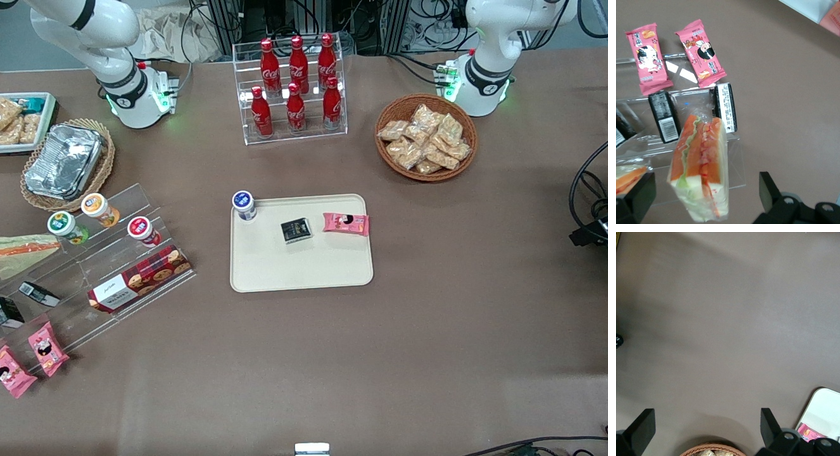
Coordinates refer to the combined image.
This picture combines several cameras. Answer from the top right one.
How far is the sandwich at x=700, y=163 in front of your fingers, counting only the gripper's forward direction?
1.0 centimetres forward.
